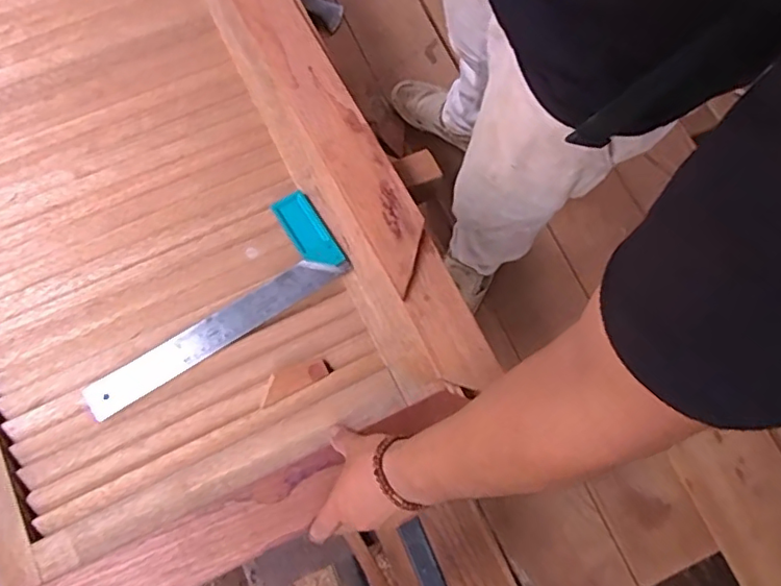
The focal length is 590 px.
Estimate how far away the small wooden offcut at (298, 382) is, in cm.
62.5
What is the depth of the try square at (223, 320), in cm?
63.2
